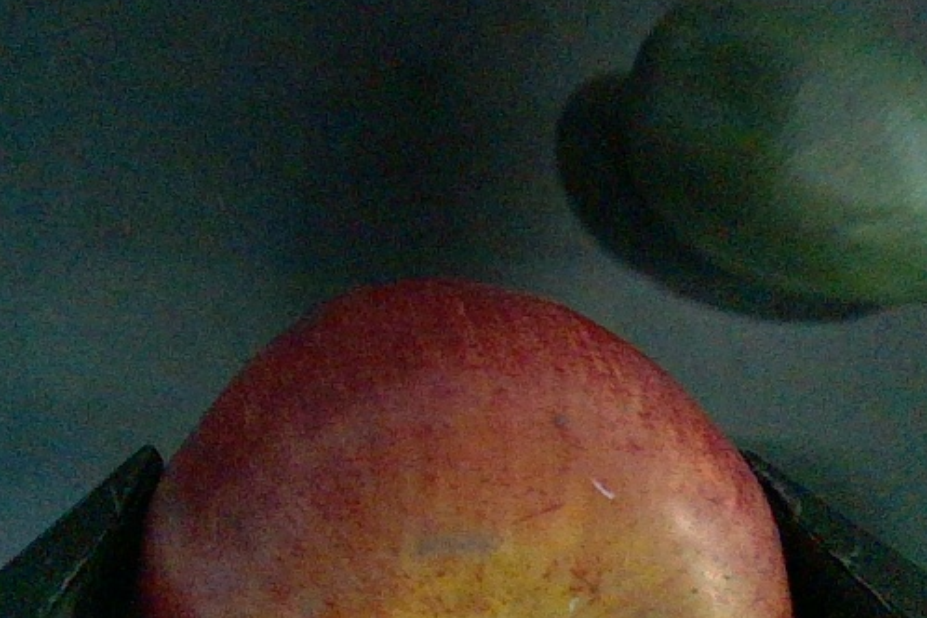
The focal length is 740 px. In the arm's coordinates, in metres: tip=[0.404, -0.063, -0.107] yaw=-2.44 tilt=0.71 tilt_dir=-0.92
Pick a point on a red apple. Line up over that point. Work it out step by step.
Red apple: pixel (470, 509)
Spot straight below the gripper: (443, 478)
Offset right in the image ≈ -0.002 m
Offset up in the image ≈ -0.001 m
Image right, in the arm's axes = (cos(yaw), sin(yaw)) = (cos(-2.44), sin(-2.44)) = (-0.764, -0.645)
Image up, in the arm's axes = (-sin(yaw), cos(yaw)) = (0.645, -0.764)
Move = offset right * image right + offset up * image up = -0.002 * (-0.764, -0.645) + (-0.001) * (0.645, -0.764) = (0.001, 0.002) m
Target = tip + move = (0.404, -0.063) + (0.001, 0.002) = (0.405, -0.061) m
Length of the move = sqrt(0.001^2 + 0.002^2) = 0.002 m
Lined up to begin with (within 0.02 m)? 0.002 < 0.02, so yes
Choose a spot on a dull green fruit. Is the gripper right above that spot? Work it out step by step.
Dull green fruit: pixel (805, 157)
Spot straight below the gripper: (443, 478)
Offset right in the image ≈ 0.087 m
Offset up in the image ≈ 0.069 m
Image right, in the arm's axes = (cos(yaw), sin(yaw)) = (cos(-2.44), sin(-2.44)) = (-0.764, -0.645)
Image up, in the arm's axes = (-sin(yaw), cos(yaw)) = (0.645, -0.764)
Move = offset right * image right + offset up * image up = 0.087 * (-0.764, -0.645) + 0.069 * (0.645, -0.764) = (-0.022, -0.109) m
Target = tip + move = (0.404, -0.063) + (-0.022, -0.109) = (0.382, -0.172) m
Length of the move = sqrt((-0.022)^2 + (-0.109)^2) = 0.111 m
Lined up (within 0.02 m)? 0.111 >= 0.02, so no
